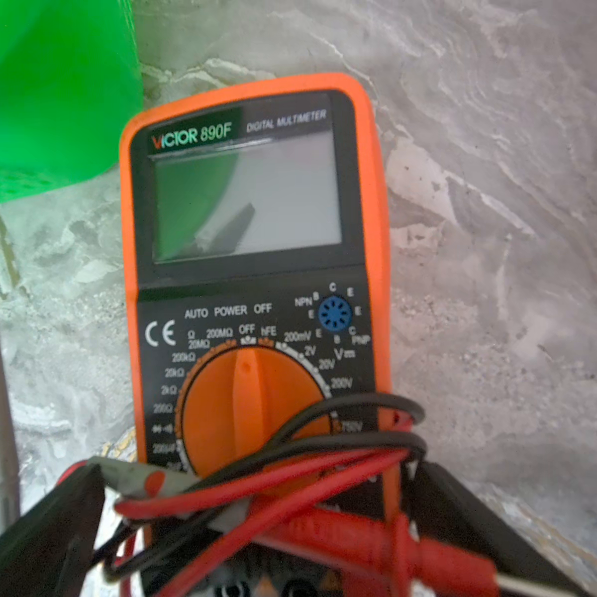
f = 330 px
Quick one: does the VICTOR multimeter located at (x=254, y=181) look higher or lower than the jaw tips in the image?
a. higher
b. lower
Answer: a
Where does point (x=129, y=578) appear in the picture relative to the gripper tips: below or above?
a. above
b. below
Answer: b
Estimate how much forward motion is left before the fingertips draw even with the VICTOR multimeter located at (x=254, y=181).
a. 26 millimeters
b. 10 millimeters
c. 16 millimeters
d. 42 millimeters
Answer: d
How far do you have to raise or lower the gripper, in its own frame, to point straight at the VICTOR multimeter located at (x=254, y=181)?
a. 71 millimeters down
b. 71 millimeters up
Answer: b
